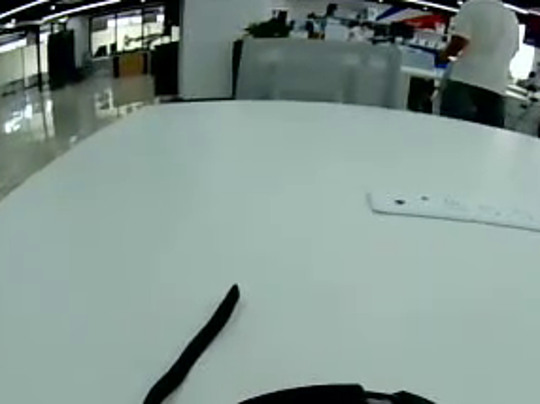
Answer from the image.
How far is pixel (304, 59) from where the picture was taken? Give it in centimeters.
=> approx. 110.0 centimeters
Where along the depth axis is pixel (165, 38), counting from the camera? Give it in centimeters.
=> approx. 546.2 centimeters
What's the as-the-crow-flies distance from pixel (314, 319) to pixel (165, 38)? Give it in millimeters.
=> approx. 6038 millimeters
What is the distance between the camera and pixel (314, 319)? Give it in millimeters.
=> approx. 227 millimeters
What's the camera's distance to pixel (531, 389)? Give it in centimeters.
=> approx. 16.7 centimeters
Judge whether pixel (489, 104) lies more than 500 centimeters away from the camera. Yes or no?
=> no
